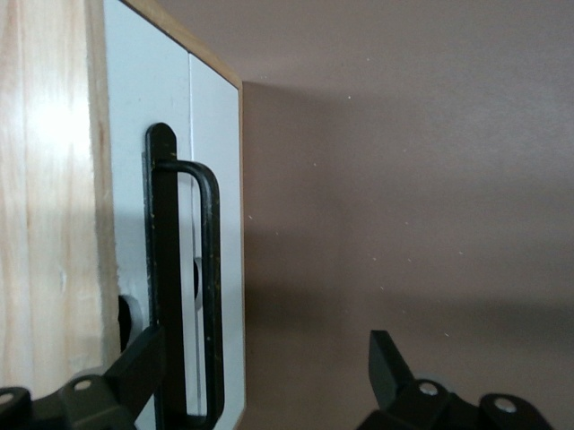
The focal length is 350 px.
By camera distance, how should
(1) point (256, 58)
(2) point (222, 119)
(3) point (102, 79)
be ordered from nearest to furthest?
(3) point (102, 79) < (2) point (222, 119) < (1) point (256, 58)

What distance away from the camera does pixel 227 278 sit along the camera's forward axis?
0.315m

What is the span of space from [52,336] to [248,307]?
0.720 feet

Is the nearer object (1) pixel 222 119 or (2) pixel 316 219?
(1) pixel 222 119

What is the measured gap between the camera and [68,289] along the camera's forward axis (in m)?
0.155

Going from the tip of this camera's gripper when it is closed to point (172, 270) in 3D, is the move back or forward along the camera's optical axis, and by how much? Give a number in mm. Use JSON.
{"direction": "forward", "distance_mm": 42}

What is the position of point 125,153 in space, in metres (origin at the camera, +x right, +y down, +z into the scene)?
(-0.081, -0.032, 0.169)

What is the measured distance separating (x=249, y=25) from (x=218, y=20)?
3.3 centimetres

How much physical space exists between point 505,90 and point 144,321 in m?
0.336

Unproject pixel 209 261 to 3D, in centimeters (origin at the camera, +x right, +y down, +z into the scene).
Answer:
(-4.5, 2.4, 19.5)

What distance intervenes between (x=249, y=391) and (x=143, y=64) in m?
0.333

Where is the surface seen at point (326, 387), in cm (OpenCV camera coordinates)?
(3.7, 17.4, 35.7)

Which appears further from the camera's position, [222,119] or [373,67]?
[373,67]

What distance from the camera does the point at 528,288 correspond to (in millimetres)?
312

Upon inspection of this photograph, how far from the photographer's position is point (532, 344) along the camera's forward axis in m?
0.316

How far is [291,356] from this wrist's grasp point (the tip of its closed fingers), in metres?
0.213

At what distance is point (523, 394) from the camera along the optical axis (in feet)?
1.054

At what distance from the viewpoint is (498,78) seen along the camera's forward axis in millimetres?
301

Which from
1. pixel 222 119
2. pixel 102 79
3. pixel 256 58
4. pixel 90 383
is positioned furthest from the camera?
pixel 256 58

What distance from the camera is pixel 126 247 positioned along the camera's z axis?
0.572ft

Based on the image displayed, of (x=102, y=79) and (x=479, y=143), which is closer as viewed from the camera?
(x=102, y=79)

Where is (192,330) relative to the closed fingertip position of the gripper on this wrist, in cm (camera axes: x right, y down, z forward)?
(-5.4, 1.2, 6.5)

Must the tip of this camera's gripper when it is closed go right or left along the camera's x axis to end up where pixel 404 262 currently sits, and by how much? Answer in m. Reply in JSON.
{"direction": "right", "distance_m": 0.120}

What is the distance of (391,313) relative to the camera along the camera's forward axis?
0.338 metres

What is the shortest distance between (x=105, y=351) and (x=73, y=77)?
0.395 feet

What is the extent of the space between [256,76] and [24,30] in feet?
0.718

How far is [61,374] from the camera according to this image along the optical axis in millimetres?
161
